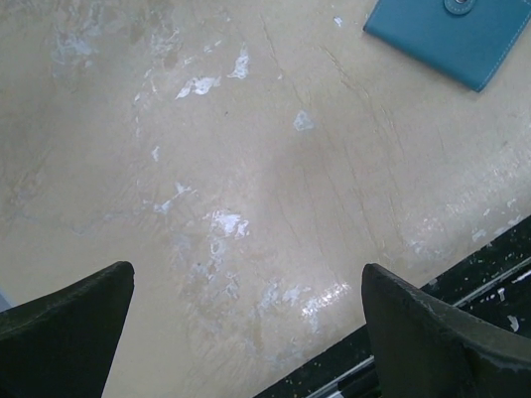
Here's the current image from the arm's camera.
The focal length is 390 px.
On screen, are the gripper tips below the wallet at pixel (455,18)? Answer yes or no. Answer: yes
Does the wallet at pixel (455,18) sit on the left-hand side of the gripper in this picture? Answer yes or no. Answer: no
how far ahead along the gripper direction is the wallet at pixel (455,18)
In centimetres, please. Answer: 21.7
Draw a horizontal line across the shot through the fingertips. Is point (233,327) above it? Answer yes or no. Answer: no
